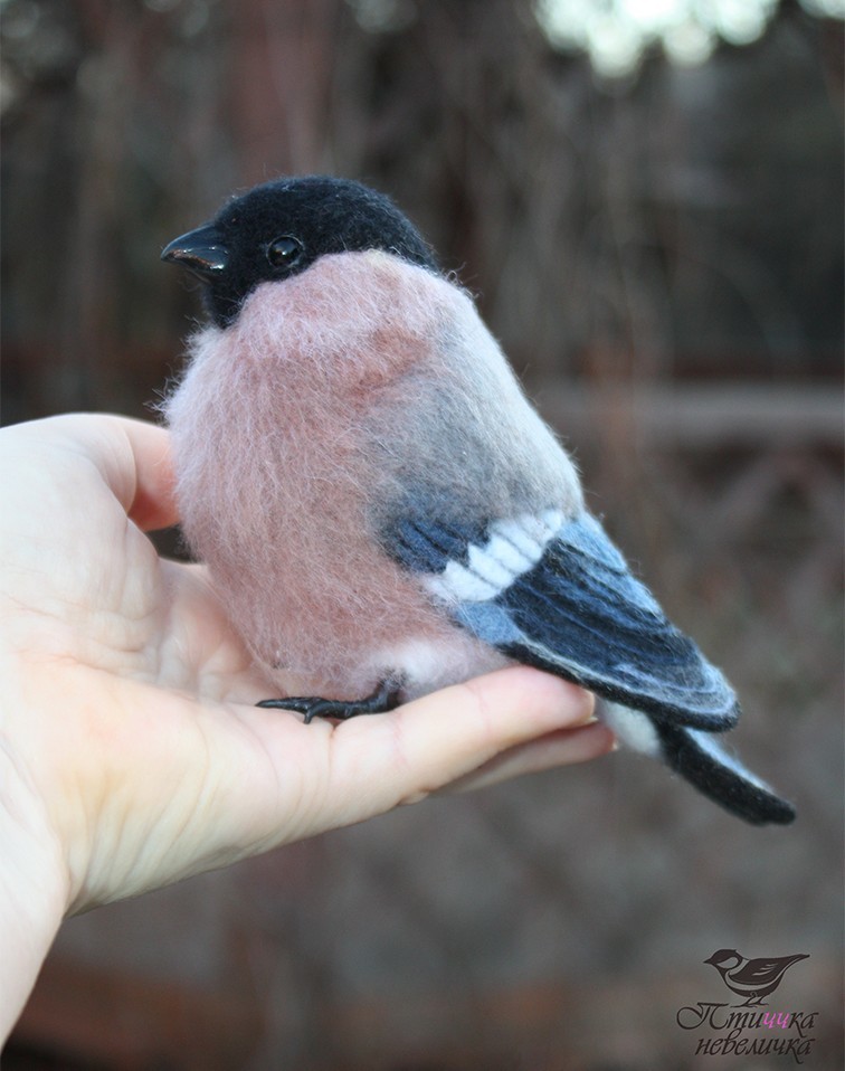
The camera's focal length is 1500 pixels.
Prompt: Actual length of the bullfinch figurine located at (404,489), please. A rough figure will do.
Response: ~15 cm

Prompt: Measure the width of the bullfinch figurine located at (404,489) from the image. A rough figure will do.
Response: ~7 cm

